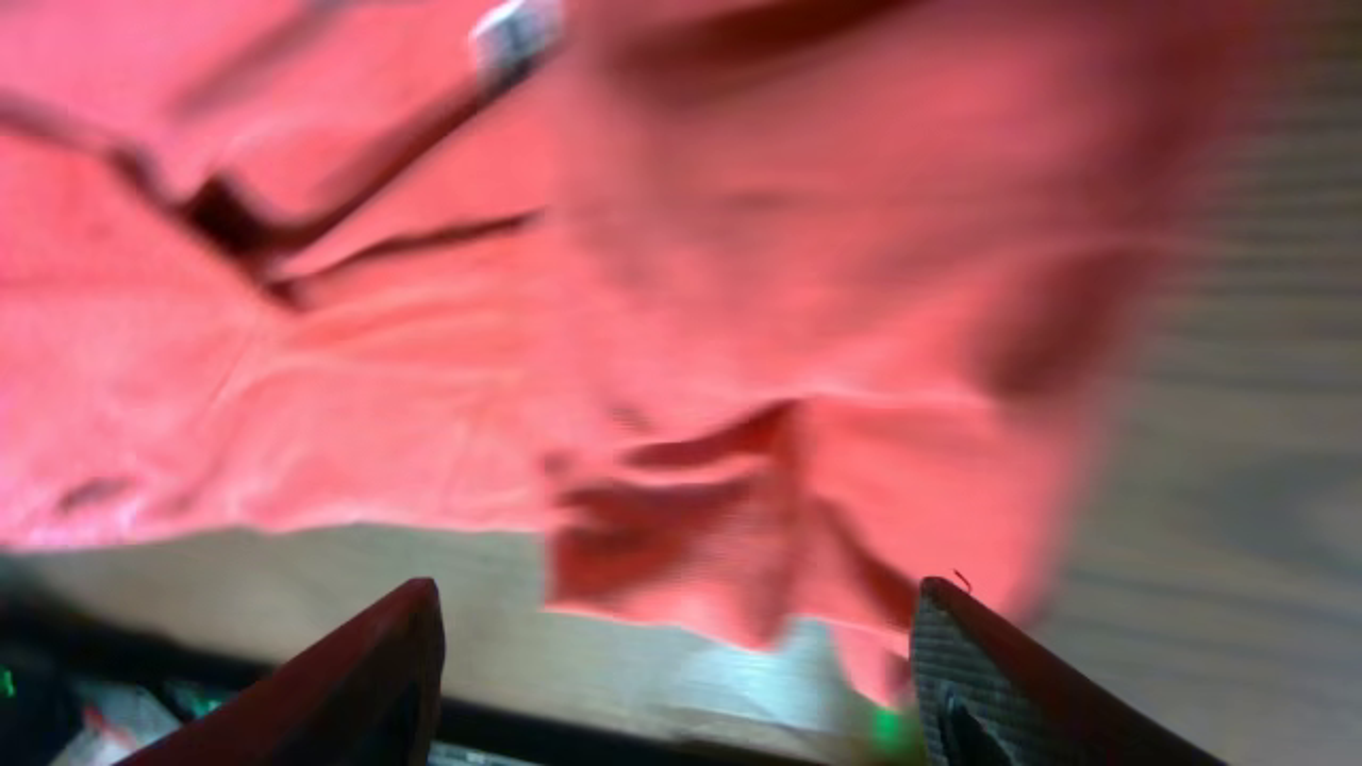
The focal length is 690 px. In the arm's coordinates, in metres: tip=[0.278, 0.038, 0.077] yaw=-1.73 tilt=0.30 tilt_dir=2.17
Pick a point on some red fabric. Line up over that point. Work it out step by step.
Red fabric: at (735, 375)
Spot straight below the gripper: (760, 306)
Offset right in the picture ≈ -0.005 m
Offset up in the picture ≈ -0.020 m
Picture right, in the arm's axes = (cos(yaw), sin(yaw)) = (cos(-1.73), sin(-1.73)) = (-0.159, -0.987)
Picture up, in the arm's axes = (-sin(yaw), cos(yaw)) = (0.987, -0.159)
Move = offset right · picture right + offset up · picture up = -0.005 · (-0.159, -0.987) + (-0.020) · (0.987, -0.159) = (-0.019, 0.008) m
Goal = tip + move = (0.278, 0.038) + (-0.019, 0.008) = (0.259, 0.046) m
Length of the move = √((-0.019)² + 0.008²) = 0.021 m
Lined up already (within 0.02 m)? 0.021 ≥ 0.02, so no
